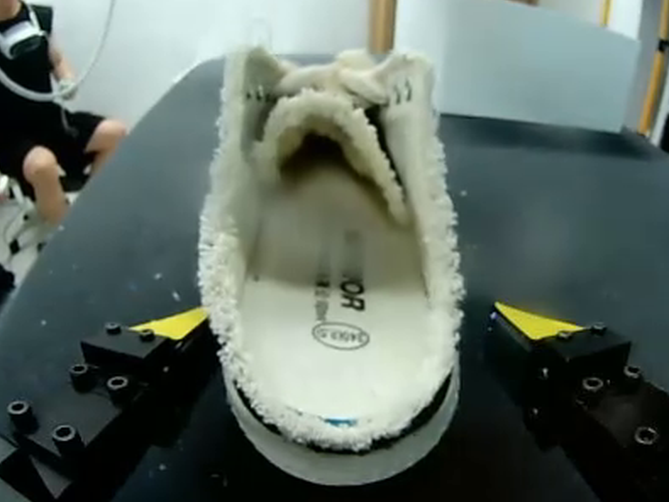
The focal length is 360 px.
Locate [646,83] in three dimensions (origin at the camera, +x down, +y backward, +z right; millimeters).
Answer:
(-854, -1291, 1780)

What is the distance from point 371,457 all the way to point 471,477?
47mm

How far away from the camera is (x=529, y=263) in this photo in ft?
0.584

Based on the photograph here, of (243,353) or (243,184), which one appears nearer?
(243,353)

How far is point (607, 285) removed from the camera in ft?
0.520

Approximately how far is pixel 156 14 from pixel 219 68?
113.3 centimetres

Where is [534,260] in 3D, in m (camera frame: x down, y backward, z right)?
(0.009, -0.180, 0.111)

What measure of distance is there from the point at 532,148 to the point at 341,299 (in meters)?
0.289

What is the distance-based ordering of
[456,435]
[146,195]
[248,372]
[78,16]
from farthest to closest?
[78,16]
[146,195]
[456,435]
[248,372]

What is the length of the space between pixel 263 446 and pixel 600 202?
282 mm

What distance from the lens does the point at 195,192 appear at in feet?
0.759

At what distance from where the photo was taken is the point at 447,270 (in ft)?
0.344

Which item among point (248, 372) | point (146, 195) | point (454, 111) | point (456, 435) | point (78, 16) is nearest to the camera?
point (248, 372)

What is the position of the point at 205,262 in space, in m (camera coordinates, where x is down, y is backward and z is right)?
(0.004, -0.100, -0.037)

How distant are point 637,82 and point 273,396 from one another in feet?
7.652

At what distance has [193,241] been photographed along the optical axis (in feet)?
0.621

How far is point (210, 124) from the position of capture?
33.3 centimetres

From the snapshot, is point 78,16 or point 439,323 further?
point 78,16

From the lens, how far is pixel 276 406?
78 millimetres

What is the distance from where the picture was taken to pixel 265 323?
107mm

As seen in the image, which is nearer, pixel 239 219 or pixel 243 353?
pixel 243 353

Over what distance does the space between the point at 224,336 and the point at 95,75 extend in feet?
6.276

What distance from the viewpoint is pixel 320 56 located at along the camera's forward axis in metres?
0.640
